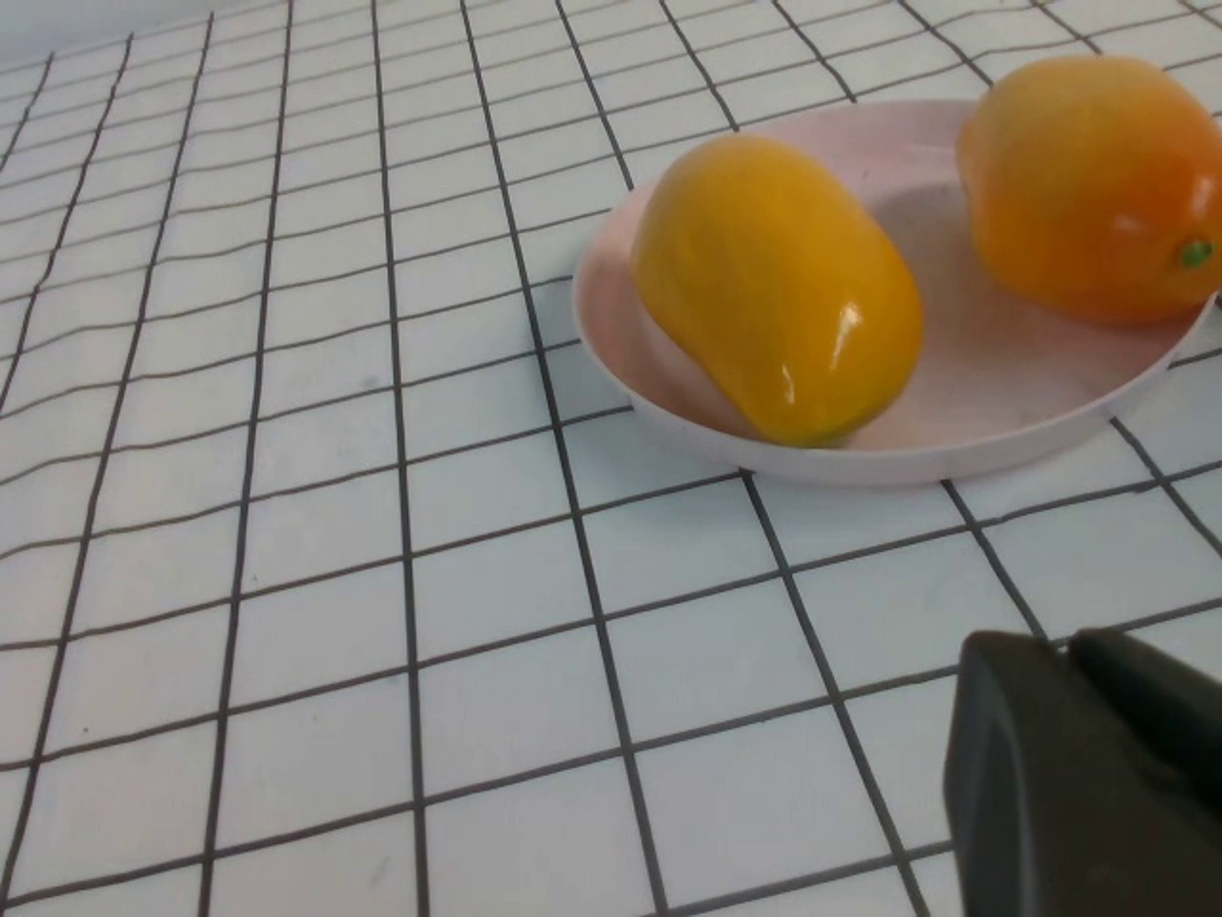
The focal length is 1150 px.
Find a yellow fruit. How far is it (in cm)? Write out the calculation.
Location: (766, 272)
Endpoints: (696, 362), (863, 208)
Span in pixels = √((863 − 696)² + (362 − 208)²) = 227 px
Actual span ≈ 6.0 cm
Distance = focal length × actual span / span in pixels = 1150 × 6.0 / 227 = 30.4 cm
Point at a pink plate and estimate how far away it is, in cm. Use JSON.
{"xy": [1012, 383], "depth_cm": 31.6}
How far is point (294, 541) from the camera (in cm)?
32.8
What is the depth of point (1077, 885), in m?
0.067
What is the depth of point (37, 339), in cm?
43.8
